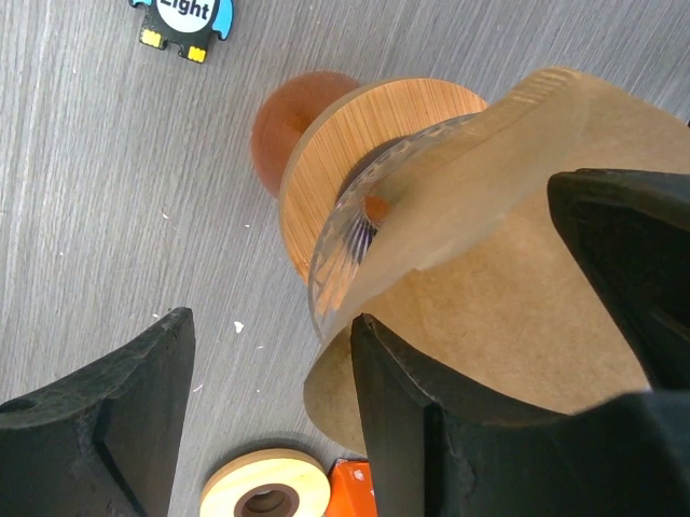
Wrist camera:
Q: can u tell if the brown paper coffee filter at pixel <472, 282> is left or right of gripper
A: right
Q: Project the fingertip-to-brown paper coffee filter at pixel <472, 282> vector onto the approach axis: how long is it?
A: 1.4 cm
